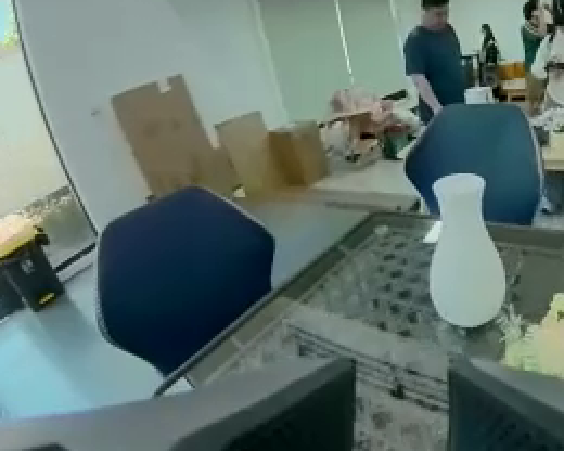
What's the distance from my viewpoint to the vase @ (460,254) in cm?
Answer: 35
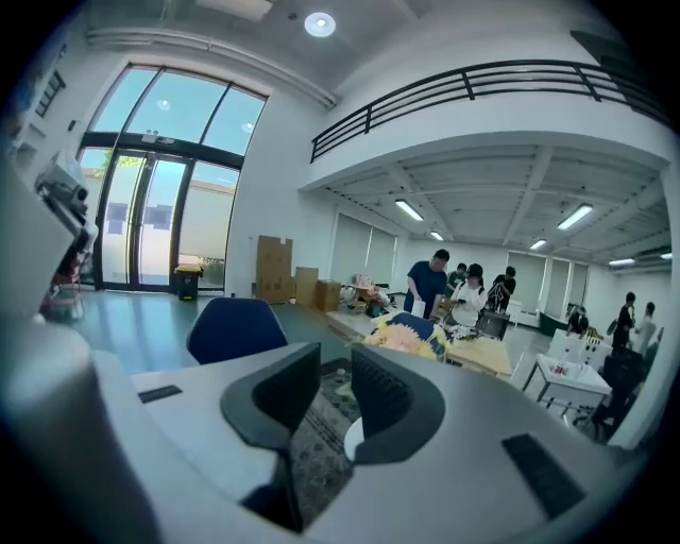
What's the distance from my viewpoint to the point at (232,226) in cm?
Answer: 257
